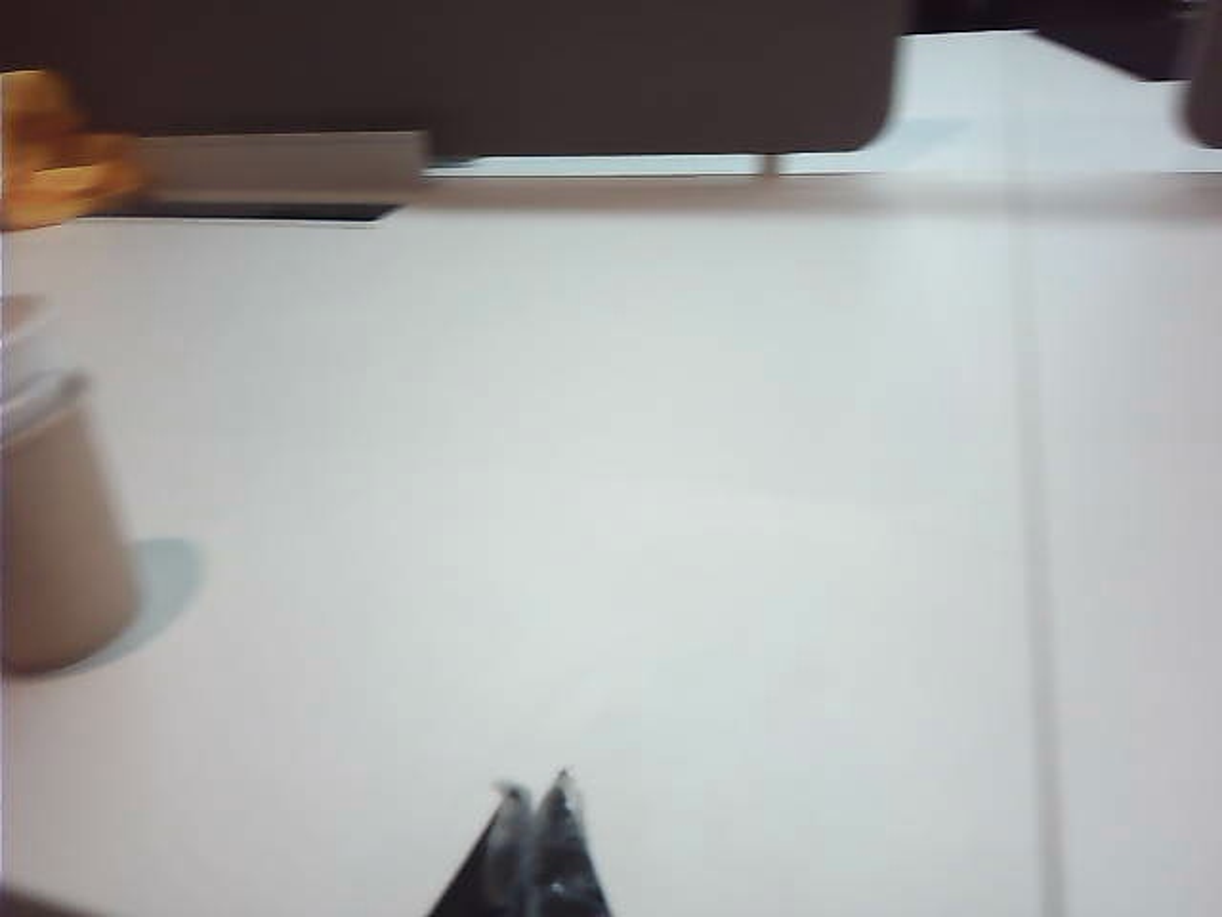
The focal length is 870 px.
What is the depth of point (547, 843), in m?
0.241
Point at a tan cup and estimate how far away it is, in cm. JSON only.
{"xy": [65, 577], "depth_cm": 30.6}
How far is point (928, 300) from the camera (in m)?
0.518
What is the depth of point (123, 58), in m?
0.902
